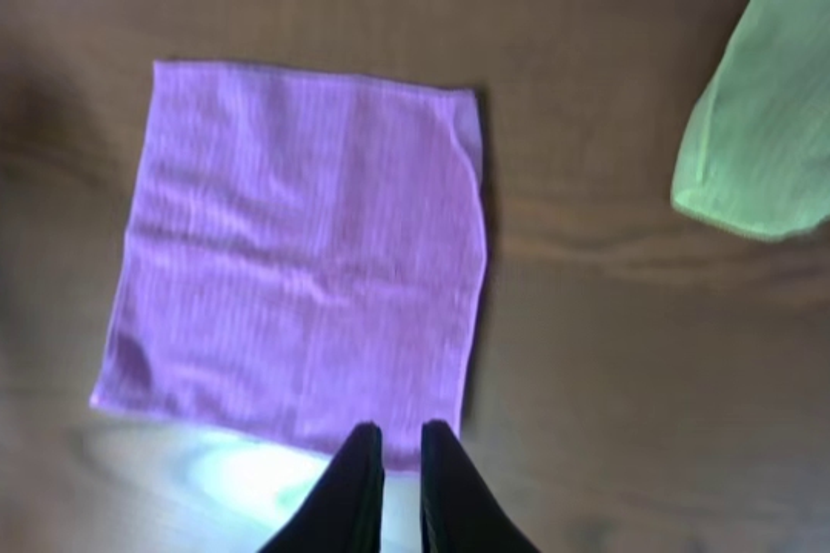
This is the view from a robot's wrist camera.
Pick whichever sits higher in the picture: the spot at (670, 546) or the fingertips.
The fingertips
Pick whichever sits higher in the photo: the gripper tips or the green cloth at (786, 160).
The green cloth at (786, 160)
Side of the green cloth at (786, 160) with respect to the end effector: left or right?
Right
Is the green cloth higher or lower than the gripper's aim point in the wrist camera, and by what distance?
Up: 0.005 m
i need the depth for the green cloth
0.320 m
